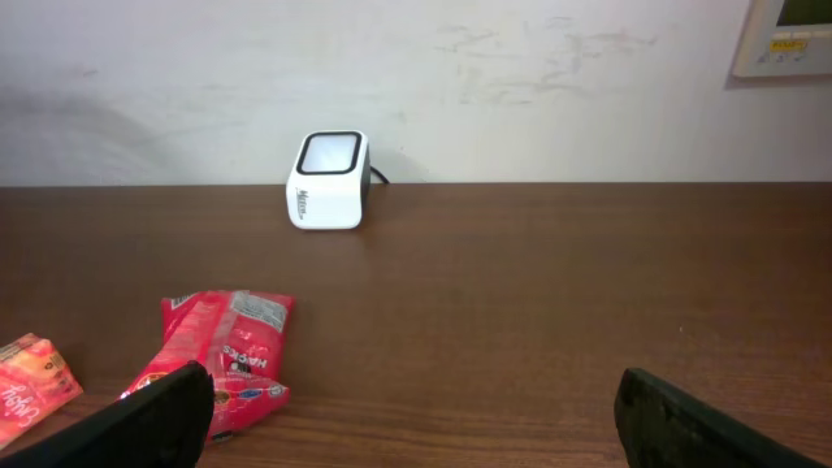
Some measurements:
To reach the barcode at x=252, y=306, the orange packet would have to move horizontally in the image, toward the right.
The way the barcode must go, vertically in the frame, to land at the orange packet is down.
